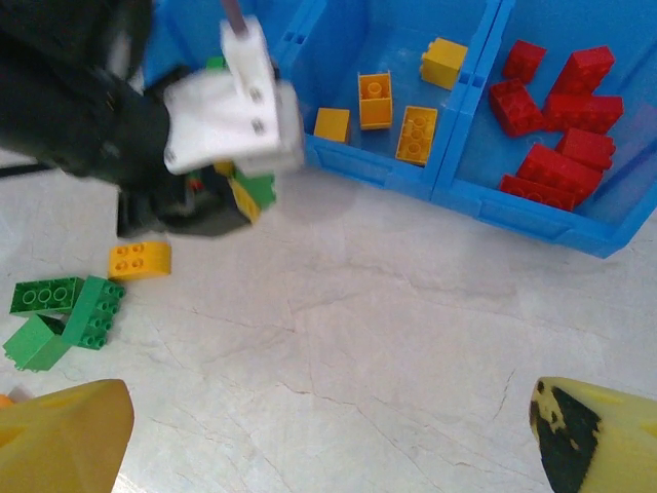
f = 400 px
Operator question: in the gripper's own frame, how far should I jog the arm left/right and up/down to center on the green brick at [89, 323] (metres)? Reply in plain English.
Shift 0.214 m to the left and 0.148 m down.

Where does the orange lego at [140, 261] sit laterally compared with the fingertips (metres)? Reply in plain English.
That's 0.179 m to the left.

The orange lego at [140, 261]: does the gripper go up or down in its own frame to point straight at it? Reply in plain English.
In the end effector's frame, pointing straight at the orange lego at [140, 261] requires the gripper to move down.

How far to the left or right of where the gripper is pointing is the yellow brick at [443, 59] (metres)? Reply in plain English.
Looks like 0.122 m to the right.

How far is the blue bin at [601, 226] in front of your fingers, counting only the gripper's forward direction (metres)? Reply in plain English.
Looks like 0.222 m.

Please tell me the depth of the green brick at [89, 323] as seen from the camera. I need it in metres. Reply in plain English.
Somewhere near 0.361 m.

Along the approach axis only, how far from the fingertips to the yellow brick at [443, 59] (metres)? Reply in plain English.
It's 0.394 m.

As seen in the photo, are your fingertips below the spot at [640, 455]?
No.

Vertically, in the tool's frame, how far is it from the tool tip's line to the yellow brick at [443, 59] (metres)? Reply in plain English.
Jog 0.065 m up.

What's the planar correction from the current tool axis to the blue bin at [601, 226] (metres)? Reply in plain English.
Aligning the claw with the blue bin at [601, 226] in the gripper's own frame takes 0.215 m to the right and 0.051 m down.

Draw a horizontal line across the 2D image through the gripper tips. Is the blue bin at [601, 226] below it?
No.

